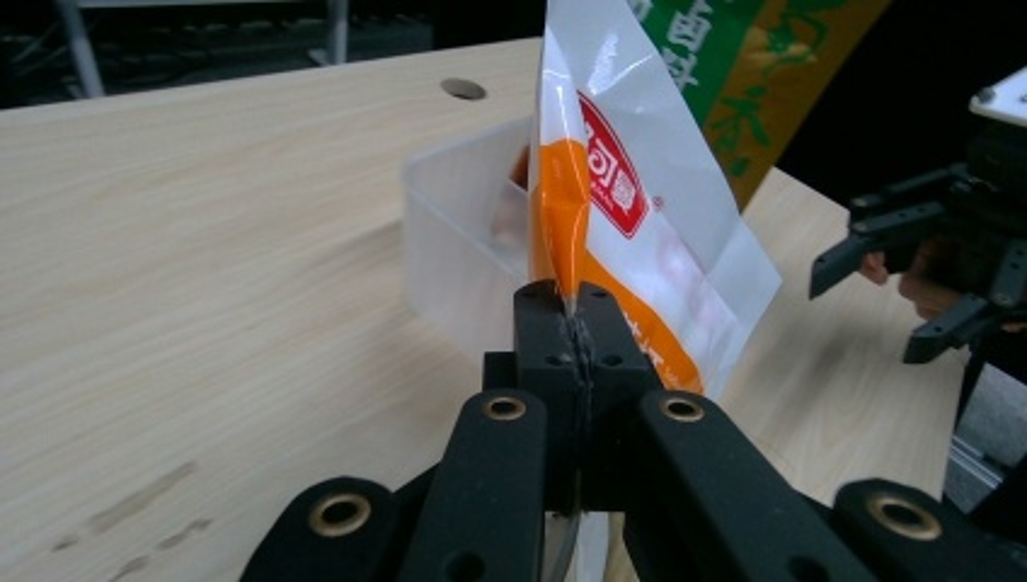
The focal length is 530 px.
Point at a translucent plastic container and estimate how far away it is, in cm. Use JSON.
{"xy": [466, 260], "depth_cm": 25.2}
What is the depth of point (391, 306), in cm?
32.0
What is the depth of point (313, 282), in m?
0.318
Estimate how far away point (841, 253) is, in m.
0.324
